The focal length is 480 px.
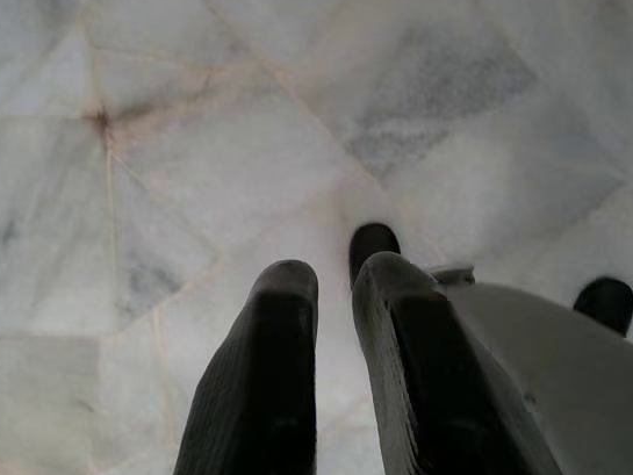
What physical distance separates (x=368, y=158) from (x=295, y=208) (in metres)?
0.122

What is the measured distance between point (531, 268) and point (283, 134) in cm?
38.7

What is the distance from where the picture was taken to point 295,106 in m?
0.647

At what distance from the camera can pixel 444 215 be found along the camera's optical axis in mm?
650

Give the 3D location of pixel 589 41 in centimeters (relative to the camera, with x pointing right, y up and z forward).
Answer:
(35.9, 25.9, 62.9)

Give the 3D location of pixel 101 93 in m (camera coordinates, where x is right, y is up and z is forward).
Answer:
(-0.308, 0.206, 0.662)

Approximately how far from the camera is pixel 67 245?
67.9 cm

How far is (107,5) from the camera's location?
65.3cm

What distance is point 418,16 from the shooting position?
2.079ft

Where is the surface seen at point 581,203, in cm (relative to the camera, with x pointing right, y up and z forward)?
(35.8, 4.6, 64.3)

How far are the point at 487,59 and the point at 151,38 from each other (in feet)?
1.514

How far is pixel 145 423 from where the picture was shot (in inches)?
27.15

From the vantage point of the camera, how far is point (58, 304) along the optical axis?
26.96 inches

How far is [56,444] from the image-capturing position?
69.8cm

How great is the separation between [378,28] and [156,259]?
1.462 feet

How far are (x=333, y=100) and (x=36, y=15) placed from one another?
17.52 inches

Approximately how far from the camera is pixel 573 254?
2.125ft

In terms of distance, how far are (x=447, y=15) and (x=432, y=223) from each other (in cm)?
27.8
